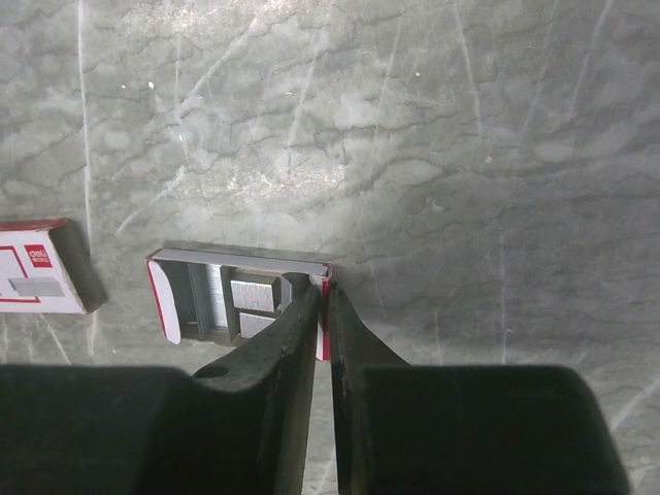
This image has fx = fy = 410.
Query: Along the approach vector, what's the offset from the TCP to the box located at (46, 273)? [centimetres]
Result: 1.3 cm
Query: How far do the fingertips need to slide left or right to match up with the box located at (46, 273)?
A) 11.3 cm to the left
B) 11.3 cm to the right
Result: A
